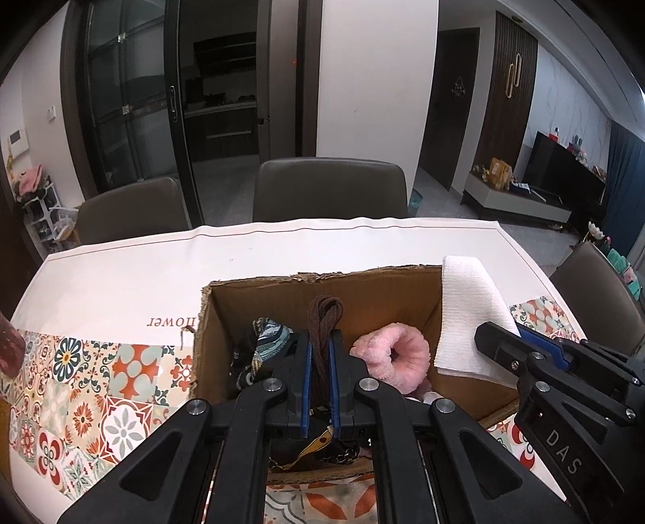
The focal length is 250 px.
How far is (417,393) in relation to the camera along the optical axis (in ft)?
0.85

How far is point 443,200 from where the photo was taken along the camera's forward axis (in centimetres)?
237.1

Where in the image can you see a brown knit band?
(325,318)

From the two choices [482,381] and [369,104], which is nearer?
[482,381]

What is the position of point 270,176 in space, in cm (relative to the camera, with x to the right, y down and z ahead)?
(-11.4, -22.6, 53.6)

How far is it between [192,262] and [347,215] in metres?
0.36

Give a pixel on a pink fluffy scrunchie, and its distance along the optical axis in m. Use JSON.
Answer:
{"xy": [397, 356], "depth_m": 0.263}

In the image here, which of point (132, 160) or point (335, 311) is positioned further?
point (132, 160)

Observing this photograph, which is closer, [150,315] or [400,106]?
[150,315]

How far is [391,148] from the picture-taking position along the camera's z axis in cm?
120.9

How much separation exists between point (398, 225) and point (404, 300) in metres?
0.35

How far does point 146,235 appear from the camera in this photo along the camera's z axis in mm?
514

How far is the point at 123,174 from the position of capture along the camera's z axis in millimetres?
1162

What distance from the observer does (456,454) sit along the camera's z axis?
0.04m

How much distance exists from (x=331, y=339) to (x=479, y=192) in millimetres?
2588

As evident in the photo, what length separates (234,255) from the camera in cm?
45.5

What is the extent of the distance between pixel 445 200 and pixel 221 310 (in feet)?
9.07

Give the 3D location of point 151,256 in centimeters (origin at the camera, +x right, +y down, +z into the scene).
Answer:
(-36.2, -3.9, 44.6)

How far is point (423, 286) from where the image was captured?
0.23 metres

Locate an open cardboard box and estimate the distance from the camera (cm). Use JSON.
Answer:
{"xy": [322, 282], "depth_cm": 20.4}
